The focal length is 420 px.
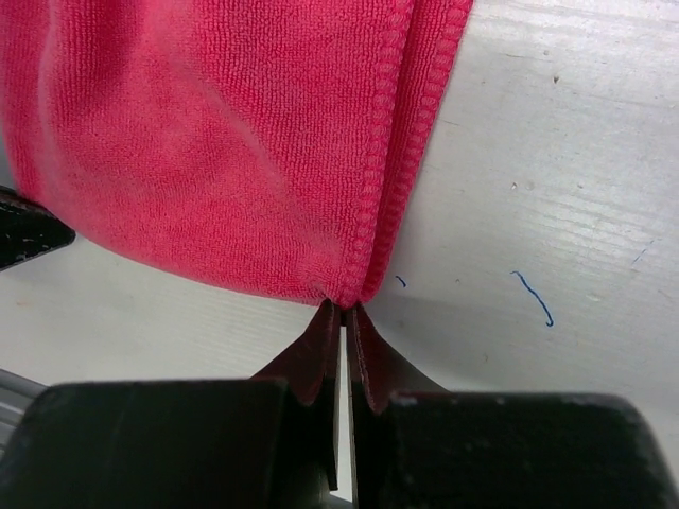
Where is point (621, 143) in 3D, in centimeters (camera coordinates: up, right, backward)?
(3.2, 7.5, -11.3)

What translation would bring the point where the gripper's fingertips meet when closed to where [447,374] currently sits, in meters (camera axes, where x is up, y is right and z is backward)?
(-0.026, 0.039, -0.010)

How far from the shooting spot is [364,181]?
127 millimetres

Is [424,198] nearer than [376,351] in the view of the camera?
No

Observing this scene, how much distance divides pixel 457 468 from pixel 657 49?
0.121 meters

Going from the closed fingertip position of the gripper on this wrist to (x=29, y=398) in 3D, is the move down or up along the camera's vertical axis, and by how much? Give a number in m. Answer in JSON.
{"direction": "down", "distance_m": 0.064}

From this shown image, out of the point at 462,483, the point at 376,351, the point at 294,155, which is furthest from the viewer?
the point at 294,155

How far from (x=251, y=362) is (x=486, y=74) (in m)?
0.144

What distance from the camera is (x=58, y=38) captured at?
13.3 cm

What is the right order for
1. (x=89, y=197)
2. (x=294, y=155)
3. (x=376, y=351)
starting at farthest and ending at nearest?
(x=89, y=197) → (x=294, y=155) → (x=376, y=351)

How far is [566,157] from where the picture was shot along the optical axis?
0.118 metres

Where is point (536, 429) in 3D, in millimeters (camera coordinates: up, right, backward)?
(-13, 14, -32)

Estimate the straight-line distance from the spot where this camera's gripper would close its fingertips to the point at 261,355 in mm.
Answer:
54

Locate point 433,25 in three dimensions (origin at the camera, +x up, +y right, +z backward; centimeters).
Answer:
(6.4, 2.3, -11.2)

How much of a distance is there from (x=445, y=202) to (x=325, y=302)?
0.169 ft

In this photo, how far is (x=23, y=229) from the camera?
155mm

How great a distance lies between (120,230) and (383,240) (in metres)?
0.099

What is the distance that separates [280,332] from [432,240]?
75 millimetres

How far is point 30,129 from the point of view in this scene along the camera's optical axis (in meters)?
0.155

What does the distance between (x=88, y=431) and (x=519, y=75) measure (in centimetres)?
12.3

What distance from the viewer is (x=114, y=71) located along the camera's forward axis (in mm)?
138

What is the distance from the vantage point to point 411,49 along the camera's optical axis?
4.52 inches

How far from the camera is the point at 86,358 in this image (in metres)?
0.217

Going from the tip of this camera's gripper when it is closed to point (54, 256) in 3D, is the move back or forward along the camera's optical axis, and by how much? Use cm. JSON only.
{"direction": "forward", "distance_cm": 4.2}

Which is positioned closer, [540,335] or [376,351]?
[376,351]

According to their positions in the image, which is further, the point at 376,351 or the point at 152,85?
the point at 152,85

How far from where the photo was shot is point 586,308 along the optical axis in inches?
5.29
